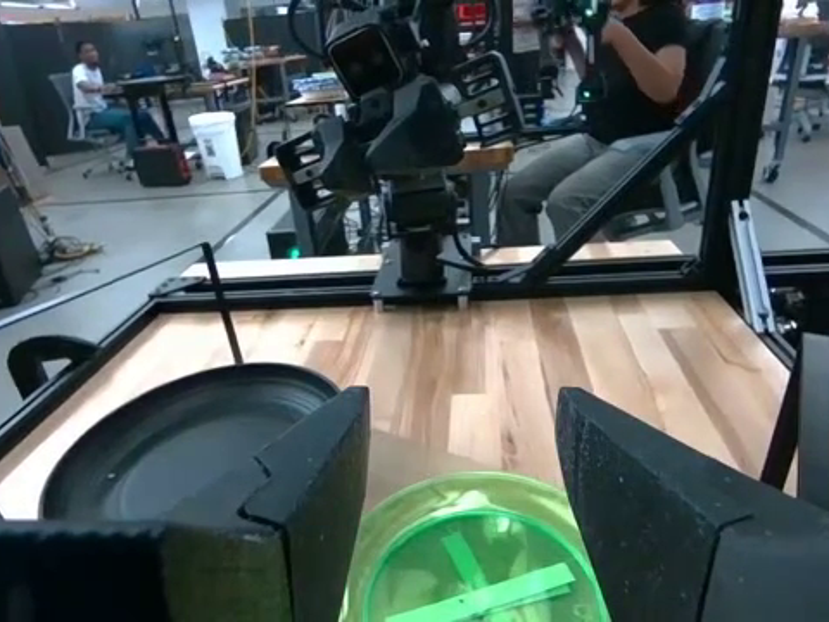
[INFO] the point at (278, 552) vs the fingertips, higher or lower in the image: lower
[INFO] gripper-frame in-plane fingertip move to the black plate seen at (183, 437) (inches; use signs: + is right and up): (-8, -7)
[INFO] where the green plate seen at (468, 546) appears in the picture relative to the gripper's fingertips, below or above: below
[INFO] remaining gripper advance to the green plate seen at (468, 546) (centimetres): 17
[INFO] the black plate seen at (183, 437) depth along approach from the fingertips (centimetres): 28
